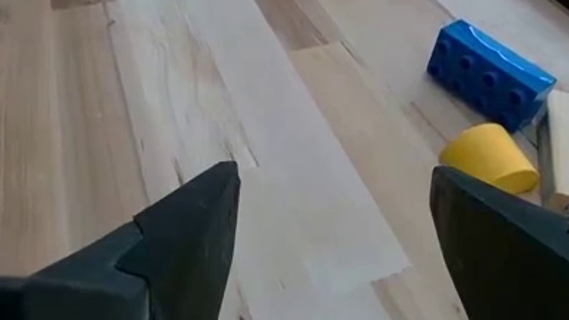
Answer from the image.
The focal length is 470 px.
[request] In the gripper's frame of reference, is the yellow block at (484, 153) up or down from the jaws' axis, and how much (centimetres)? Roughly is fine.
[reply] down: 4 centimetres
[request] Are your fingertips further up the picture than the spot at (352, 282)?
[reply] yes
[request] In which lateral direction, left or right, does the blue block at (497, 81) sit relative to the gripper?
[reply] right
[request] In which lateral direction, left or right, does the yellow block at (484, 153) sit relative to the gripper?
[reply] right
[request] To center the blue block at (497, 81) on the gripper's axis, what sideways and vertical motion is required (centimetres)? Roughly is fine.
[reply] right: 10 centimetres; down: 2 centimetres
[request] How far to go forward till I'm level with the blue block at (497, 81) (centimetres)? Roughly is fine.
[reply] approximately 14 centimetres
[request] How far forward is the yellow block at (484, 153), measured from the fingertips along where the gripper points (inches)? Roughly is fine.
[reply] approximately 4 inches
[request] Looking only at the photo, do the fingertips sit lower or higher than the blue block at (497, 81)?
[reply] lower
